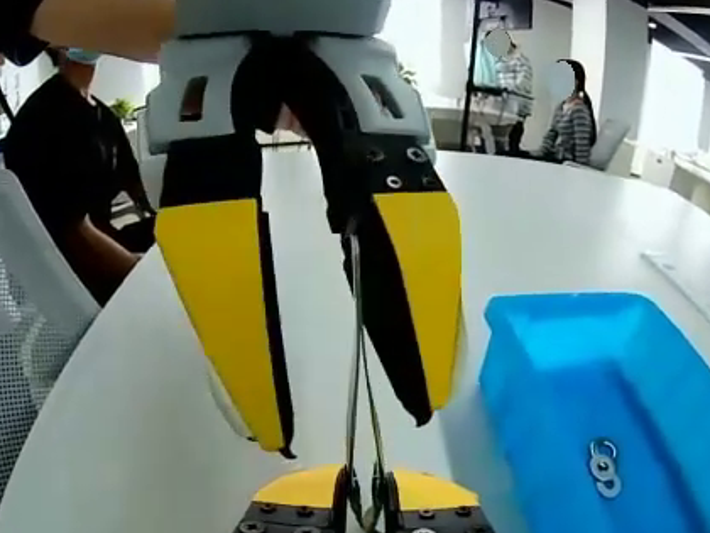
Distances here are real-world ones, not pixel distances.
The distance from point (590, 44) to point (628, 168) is 154 cm.
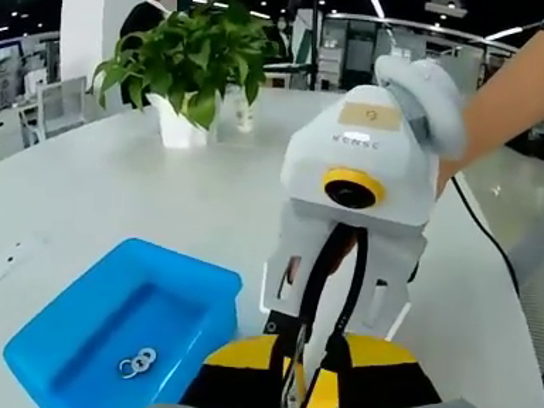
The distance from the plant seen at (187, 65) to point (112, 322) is 46 cm.
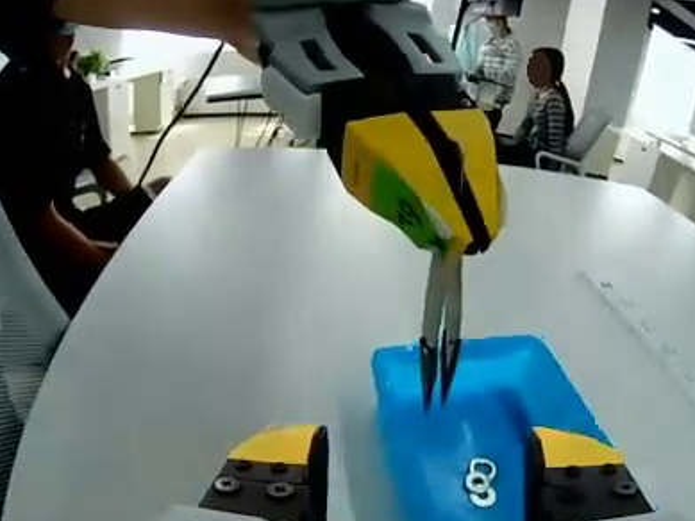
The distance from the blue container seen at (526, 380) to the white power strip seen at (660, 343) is 21 cm.
